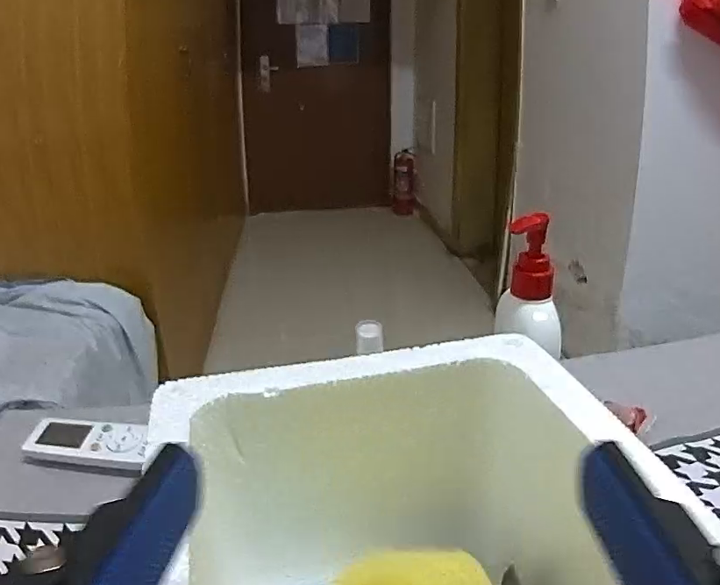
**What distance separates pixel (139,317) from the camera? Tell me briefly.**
Roughly 50.6 inches.

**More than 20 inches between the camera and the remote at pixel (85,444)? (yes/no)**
no

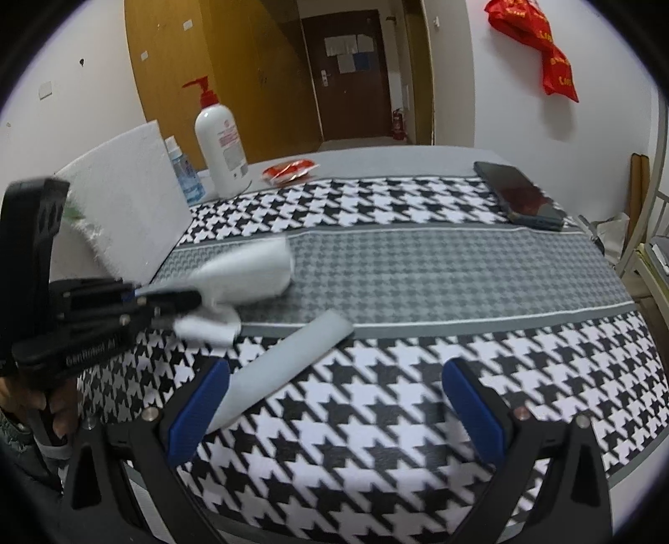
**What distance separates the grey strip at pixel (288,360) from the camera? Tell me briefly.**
Roughly 5.3 inches.

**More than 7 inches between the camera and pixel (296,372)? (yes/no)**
no

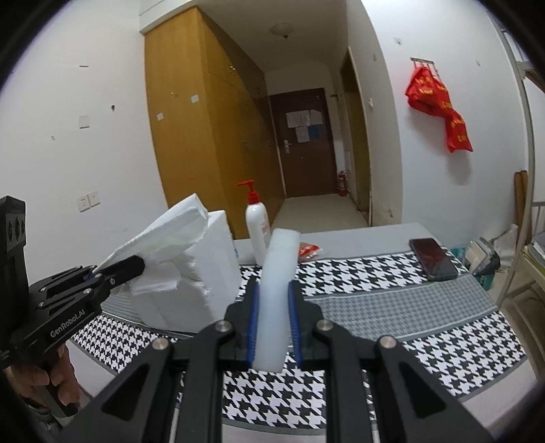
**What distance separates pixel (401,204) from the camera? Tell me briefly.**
Roughly 48.5 inches.

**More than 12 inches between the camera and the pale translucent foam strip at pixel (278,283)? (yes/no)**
no

